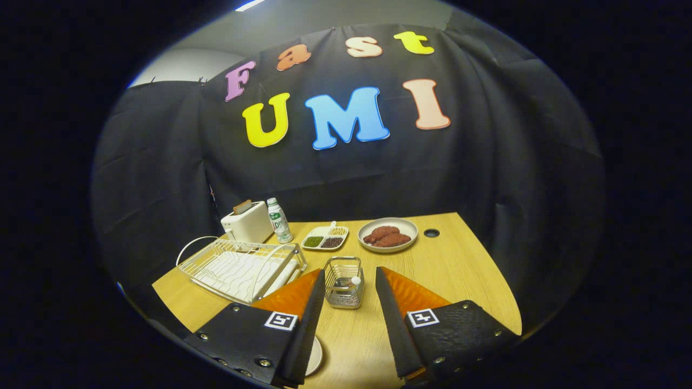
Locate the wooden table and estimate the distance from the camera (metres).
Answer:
(459, 270), 0.342 metres

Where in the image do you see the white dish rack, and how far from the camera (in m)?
(238, 267), 0.456 m

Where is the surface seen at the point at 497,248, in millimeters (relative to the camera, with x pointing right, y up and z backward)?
(716, -263, -619)

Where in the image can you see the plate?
(316, 356)

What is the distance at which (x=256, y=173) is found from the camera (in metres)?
0.83

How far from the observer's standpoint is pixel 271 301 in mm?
85

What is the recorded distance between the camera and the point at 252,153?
79.7 cm

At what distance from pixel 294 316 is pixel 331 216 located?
0.80 metres

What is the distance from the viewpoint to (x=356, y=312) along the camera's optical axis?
28.6cm

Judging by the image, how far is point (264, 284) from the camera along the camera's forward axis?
11.42 inches

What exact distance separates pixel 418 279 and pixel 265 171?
852mm

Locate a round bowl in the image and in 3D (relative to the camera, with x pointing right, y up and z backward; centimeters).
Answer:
(387, 234), at (12.0, -12.7, -57.1)

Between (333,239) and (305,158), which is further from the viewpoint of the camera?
(305,158)

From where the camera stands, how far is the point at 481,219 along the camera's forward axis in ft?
2.34

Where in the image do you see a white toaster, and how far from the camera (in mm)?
(247, 222), 568 mm

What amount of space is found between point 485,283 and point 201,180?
1451mm

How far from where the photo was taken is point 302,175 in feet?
2.65

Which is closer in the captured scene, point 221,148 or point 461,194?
point 461,194

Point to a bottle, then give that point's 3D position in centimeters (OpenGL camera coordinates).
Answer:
[279, 220], at (-26.0, -8.0, -60.2)

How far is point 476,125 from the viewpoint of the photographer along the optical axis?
58.5 cm

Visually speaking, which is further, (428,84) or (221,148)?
(221,148)

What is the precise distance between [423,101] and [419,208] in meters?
0.57

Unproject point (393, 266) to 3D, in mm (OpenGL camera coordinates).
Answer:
(109, -195, -429)
